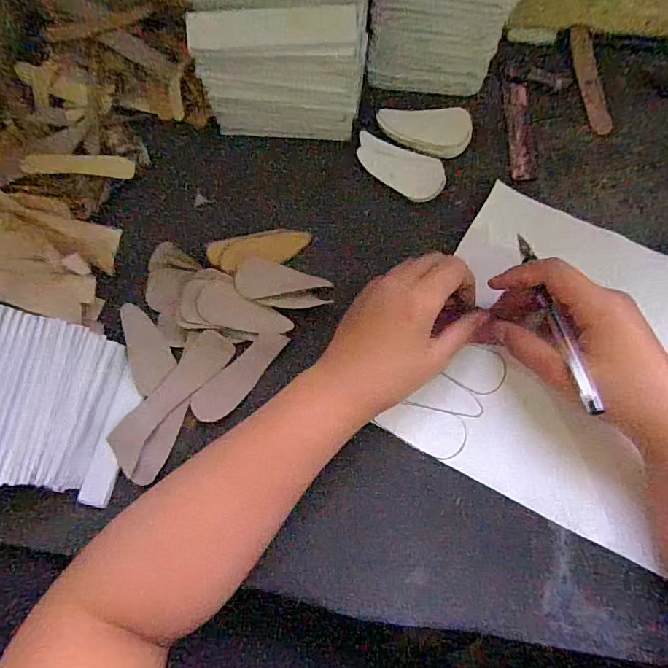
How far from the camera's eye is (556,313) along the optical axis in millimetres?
289

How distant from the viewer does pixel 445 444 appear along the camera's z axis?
321 millimetres

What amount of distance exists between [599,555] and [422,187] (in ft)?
0.936

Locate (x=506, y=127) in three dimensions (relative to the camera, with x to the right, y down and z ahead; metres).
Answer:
(0.135, -0.162, 0.373)

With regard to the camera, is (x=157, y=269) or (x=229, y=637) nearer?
(x=229, y=637)

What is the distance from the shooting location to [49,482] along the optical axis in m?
0.291

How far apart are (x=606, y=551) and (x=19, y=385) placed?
15.42 inches

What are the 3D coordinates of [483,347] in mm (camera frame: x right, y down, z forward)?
(108, 10, 335)

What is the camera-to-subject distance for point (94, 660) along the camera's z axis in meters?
0.225

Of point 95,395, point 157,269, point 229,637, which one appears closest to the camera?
point 229,637

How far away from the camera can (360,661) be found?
0.303m

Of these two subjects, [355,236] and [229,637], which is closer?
[229,637]

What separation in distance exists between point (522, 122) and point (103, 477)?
42.2 centimetres

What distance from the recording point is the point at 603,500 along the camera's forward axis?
0.308 metres

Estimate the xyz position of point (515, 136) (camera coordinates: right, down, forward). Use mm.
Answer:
(142, -155, 372)

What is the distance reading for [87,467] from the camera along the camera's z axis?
319 mm

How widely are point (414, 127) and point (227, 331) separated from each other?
0.212 m

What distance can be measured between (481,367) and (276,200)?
8.01 inches

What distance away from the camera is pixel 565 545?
304 millimetres

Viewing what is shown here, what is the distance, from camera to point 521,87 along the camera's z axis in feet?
1.240

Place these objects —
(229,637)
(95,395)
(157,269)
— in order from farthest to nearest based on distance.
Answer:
(157,269) > (95,395) > (229,637)

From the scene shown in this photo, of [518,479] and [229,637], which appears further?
[518,479]

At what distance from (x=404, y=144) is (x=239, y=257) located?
0.156m
